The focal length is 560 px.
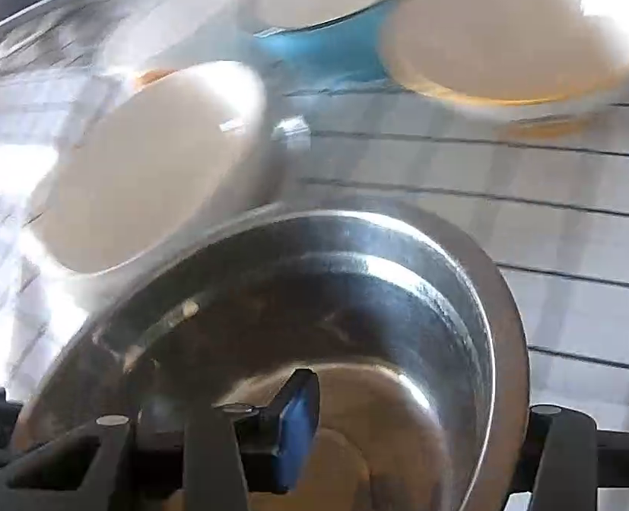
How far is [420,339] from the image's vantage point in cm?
14.7

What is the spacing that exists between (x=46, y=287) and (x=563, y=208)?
0.380 metres

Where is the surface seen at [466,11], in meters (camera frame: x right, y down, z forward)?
(0.088, -0.147, 0.309)

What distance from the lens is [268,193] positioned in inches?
11.77

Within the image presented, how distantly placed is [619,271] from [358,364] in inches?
5.82

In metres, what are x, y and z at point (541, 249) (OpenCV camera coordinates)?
(0.111, -0.003, 0.261)

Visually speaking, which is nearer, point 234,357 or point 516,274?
point 234,357

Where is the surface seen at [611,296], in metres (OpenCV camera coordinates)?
(0.134, 0.019, 0.232)

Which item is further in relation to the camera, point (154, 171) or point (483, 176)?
point (154, 171)

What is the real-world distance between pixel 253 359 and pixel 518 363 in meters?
0.101

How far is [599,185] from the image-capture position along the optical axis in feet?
0.871

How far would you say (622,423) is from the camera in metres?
0.200

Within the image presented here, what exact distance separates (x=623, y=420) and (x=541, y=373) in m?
0.042

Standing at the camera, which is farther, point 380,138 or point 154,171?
point 154,171

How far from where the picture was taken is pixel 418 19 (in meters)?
0.304

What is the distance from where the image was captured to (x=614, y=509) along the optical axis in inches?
7.15

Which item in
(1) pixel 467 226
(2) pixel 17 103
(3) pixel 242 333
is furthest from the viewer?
(2) pixel 17 103

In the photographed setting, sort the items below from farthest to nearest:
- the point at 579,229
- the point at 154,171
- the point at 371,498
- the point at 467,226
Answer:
the point at 154,171 → the point at 467,226 → the point at 579,229 → the point at 371,498

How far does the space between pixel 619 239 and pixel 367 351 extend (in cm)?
15.8

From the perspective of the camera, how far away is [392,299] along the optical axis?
0.152 metres

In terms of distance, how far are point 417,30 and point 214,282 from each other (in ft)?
0.662

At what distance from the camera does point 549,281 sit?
250mm

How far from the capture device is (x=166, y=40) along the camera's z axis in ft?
1.576
